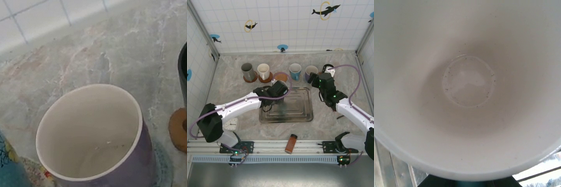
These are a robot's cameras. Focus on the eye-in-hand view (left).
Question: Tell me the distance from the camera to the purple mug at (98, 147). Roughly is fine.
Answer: 0.33 meters.

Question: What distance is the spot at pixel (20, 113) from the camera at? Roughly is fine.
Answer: 0.42 meters.

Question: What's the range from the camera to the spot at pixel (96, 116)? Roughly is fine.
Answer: 0.29 meters.

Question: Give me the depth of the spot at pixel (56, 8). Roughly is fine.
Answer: 0.52 meters.

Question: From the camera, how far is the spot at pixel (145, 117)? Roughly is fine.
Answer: 0.35 meters.

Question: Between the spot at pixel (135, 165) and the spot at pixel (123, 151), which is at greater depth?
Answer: The spot at pixel (123, 151).

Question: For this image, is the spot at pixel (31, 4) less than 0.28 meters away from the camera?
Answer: No.

